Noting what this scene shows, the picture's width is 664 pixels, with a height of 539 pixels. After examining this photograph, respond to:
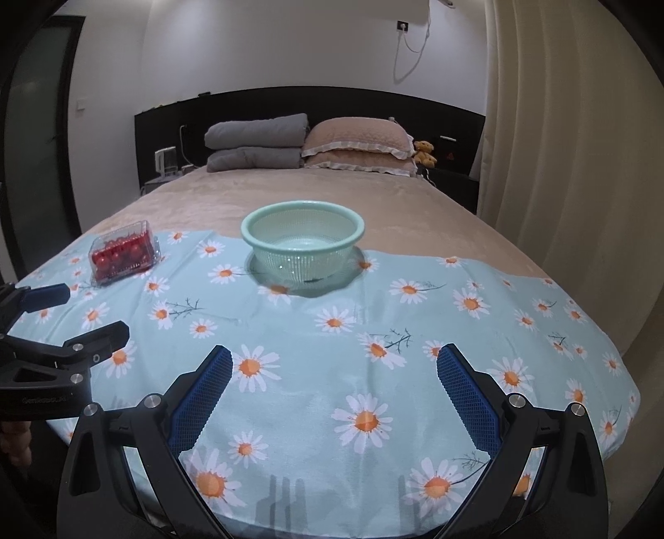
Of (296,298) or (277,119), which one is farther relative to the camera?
(277,119)

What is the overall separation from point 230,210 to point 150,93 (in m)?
2.092

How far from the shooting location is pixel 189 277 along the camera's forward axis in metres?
0.388

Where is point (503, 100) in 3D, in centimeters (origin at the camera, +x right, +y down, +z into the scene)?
(107.1, -108.8, 103.2)

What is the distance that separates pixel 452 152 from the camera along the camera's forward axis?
1.641m

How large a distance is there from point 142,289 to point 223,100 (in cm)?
186.7

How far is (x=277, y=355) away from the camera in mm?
279

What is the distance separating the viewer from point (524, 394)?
207 millimetres

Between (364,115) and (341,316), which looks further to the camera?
(364,115)

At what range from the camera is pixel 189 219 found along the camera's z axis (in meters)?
0.619

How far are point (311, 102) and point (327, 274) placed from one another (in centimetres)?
167.5

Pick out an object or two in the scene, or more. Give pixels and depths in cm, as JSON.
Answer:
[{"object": "beige bed", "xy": [290, 195], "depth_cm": 84.6}, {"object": "small teddy bear", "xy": [425, 153], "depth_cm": 160.8}]

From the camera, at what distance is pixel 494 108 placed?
3.762ft

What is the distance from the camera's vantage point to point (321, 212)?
0.507m

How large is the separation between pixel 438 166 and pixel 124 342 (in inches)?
80.04

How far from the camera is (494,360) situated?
0.257 meters

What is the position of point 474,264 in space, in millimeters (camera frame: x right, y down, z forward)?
(292, -23, 460)
